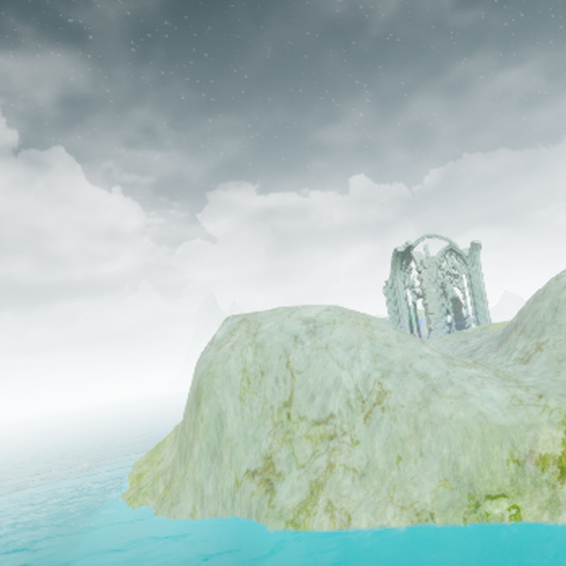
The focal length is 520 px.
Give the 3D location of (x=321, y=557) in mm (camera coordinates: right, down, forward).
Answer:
(1263, 9009, 15622)

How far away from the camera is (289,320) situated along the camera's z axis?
80.3ft

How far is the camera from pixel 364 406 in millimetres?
19459

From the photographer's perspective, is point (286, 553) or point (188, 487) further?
point (188, 487)

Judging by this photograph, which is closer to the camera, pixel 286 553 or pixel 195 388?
pixel 286 553

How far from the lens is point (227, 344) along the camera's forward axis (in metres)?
25.1

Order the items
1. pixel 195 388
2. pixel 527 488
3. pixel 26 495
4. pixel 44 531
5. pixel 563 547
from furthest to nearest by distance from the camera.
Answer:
1. pixel 26 495
2. pixel 44 531
3. pixel 195 388
4. pixel 527 488
5. pixel 563 547

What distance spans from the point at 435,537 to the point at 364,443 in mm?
4597

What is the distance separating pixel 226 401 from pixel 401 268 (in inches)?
1367

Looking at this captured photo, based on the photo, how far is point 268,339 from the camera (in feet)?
77.2

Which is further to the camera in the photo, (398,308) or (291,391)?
(398,308)

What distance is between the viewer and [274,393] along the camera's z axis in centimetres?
2185

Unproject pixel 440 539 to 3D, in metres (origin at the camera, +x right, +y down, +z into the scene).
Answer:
(4.80, 7.88, 14.60)

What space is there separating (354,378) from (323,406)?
1.68 m

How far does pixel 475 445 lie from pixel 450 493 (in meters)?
1.86

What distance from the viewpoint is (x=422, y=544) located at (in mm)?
14637

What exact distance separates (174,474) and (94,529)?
17.6ft

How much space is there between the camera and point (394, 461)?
57.2 feet

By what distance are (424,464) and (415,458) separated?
0.37 meters

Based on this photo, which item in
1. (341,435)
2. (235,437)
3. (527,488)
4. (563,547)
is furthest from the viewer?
(235,437)

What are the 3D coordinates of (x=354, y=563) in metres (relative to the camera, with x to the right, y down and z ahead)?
(2.22, 8.81, 14.87)

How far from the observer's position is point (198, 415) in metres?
23.2

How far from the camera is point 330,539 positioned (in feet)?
53.0
